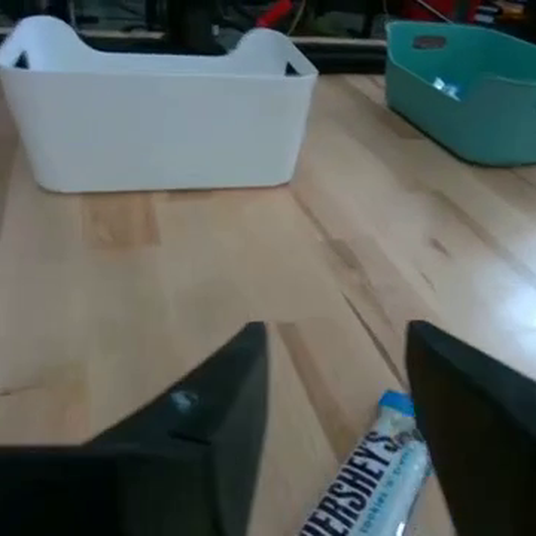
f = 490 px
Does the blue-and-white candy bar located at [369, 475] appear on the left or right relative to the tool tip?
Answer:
right
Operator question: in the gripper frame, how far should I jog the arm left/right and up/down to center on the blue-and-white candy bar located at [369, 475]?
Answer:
right: 1.3 centimeters, down: 7.6 centimeters
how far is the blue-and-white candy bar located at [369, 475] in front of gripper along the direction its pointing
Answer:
4.1 centimeters
